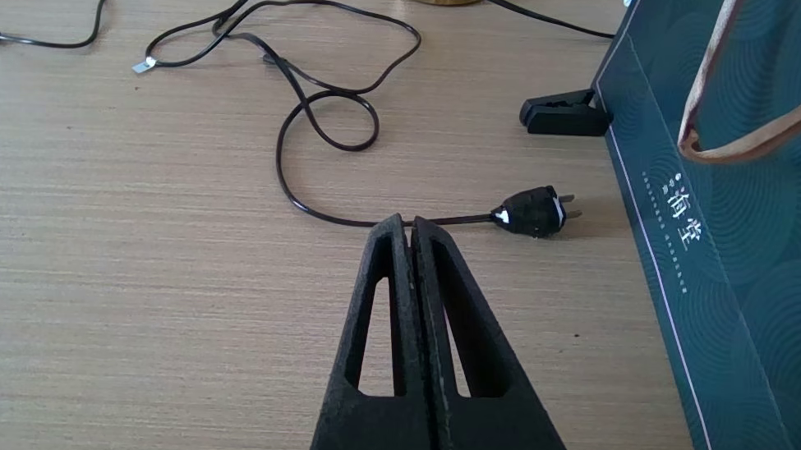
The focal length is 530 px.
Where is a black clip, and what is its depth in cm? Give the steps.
Pixel: (562, 112)
Edges: (519, 112), (606, 112)
Size in pixels = 606 - 519 = 87 px
Actual size ≈ 7.1 cm
Distance = focal length × actual size / size in pixels = 530 × 7.1 / 87 = 43.3 cm
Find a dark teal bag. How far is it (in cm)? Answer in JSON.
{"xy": [764, 202], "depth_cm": 25.8}
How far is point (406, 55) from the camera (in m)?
0.469
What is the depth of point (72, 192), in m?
0.370
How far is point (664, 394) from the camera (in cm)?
31.6
